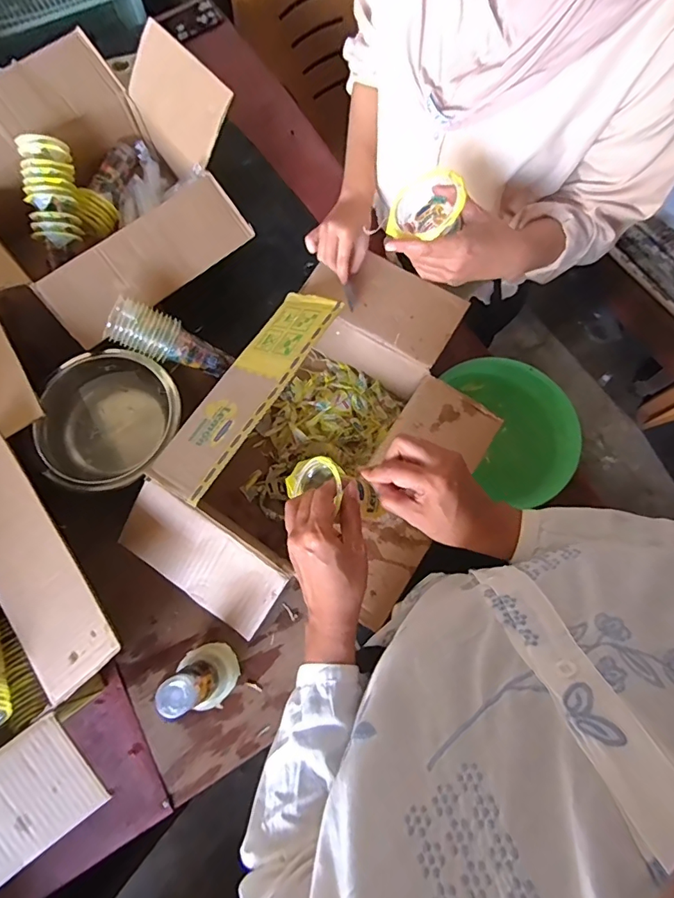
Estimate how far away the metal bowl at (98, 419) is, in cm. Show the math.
Endpoints: (33, 423), (180, 422)
Physical size ≈ 23.3 cm
Apparent size = √((180 − 33)² + (423 − 422)²) = 147 px
Focal length ≈ 470 px
Depth = focal length × physical size ÷ apparent size = 470 × 23.3 ÷ 147 = 74.5 cm
